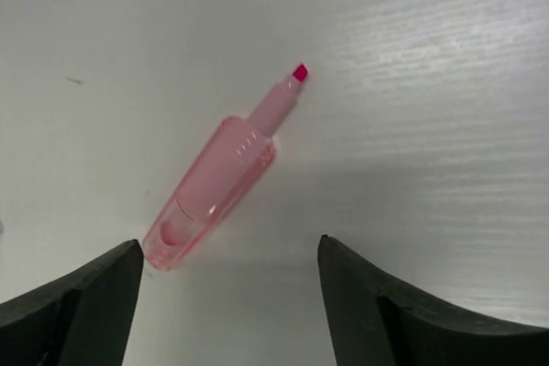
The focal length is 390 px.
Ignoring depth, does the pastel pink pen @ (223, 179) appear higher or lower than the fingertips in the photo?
higher
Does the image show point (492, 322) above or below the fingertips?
below
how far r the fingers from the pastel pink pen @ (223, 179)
3.5 cm
